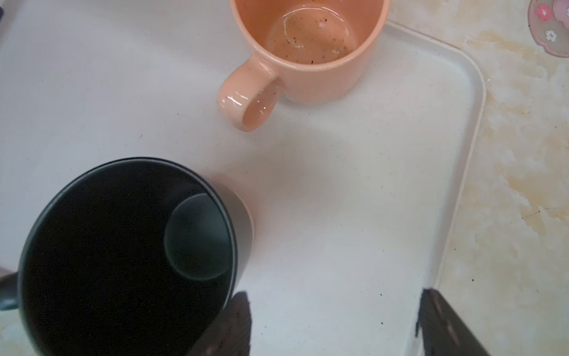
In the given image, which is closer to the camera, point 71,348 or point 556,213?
point 71,348

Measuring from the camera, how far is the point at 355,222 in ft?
0.798

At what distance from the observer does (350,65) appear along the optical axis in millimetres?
160

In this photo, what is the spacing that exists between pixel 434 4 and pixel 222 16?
0.612 ft

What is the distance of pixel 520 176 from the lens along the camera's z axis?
0.234m

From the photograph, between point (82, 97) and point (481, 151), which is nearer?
point (481, 151)

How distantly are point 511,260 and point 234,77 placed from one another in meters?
0.243

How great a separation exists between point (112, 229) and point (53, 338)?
0.054 m

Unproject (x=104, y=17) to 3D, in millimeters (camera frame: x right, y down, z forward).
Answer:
(-144, -124, 267)

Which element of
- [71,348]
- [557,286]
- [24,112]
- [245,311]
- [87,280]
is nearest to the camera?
[245,311]

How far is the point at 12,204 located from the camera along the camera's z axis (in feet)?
0.864

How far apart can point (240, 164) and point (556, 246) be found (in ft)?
0.852

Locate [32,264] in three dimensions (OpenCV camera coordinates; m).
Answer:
(-0.102, 0.032, 0.153)

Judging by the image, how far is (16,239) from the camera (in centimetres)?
26.2

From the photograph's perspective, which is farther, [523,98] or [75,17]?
[75,17]

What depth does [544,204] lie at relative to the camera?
0.232 m

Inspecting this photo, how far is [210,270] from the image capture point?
0.244 metres

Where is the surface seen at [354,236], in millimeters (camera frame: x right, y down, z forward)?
(55, 40, 243)

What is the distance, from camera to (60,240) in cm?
16.3

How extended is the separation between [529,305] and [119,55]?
37.3cm

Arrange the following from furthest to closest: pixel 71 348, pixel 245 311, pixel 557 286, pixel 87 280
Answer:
pixel 557 286
pixel 87 280
pixel 71 348
pixel 245 311

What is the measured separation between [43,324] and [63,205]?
0.044 meters

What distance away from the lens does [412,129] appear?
24.2 centimetres
